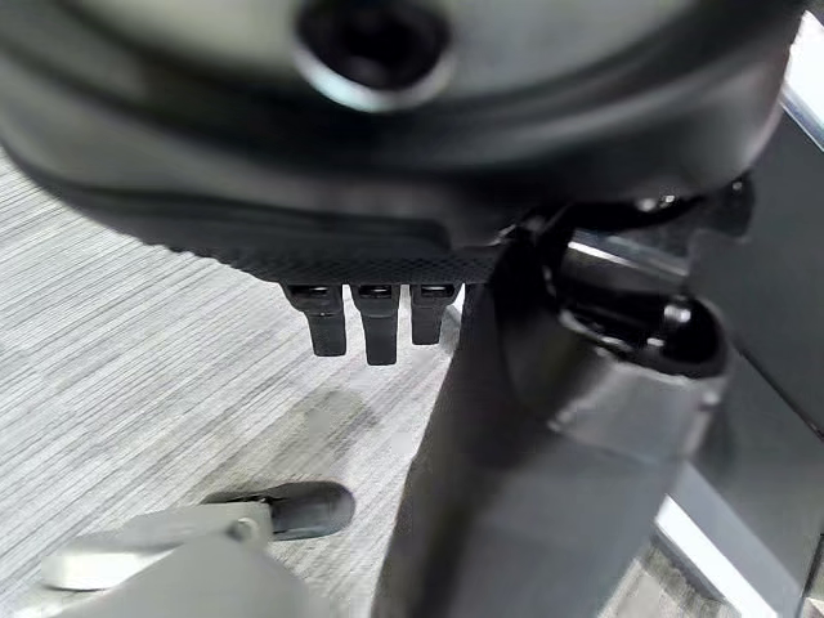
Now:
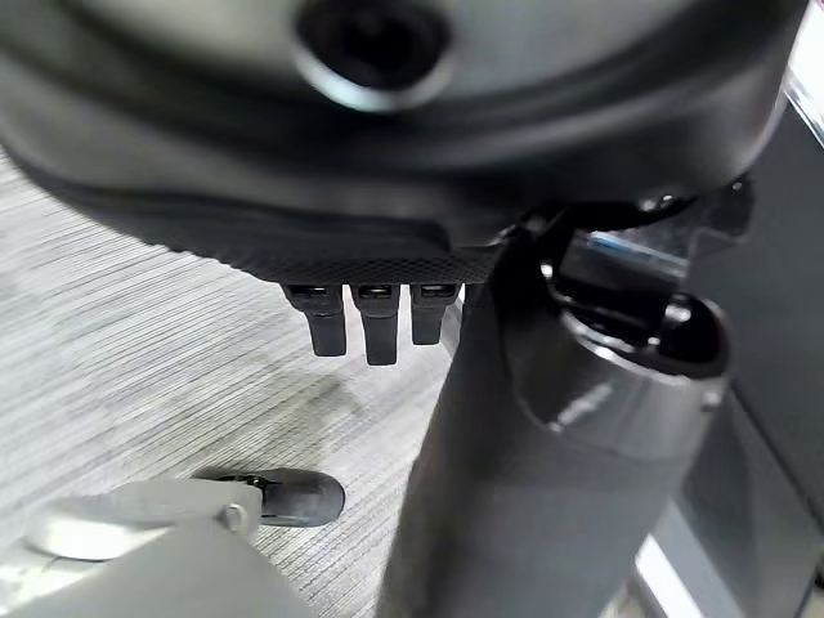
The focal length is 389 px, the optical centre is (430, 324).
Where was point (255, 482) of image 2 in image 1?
[262, 500]
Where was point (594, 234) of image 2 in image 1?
moved
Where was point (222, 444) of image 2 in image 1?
[225, 470]
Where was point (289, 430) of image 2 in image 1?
[289, 445]
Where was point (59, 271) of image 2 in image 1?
[40, 324]
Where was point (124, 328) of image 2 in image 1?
[112, 371]
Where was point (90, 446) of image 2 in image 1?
[97, 490]
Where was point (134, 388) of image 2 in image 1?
[131, 427]
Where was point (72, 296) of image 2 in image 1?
[57, 347]
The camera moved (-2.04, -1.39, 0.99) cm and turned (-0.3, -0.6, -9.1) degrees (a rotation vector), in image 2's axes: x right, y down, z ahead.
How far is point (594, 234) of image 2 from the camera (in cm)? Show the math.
Match in image 1: it moved, so can't triangulate
Depth by eye: about 6.4 cm
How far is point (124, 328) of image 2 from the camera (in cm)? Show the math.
Match in image 1: (112, 371)
Lens distortion: small
Without the rotation = (112, 371) rotated by (0.3, 0.6, 9.1) degrees = (116, 318)
Disparity in y = 318 - 328 = -10 px
Pixels from centre = 318 - 324 = -6 px
Depth = (focal length * move down - pixels from centre * move ahead) / disparity = (389 * (-1.39) - (-6) * 0.99) / (-10) = (-540.71 - (-5.94)) / (-10) = -534.77 / (-10) = 53.5 cm
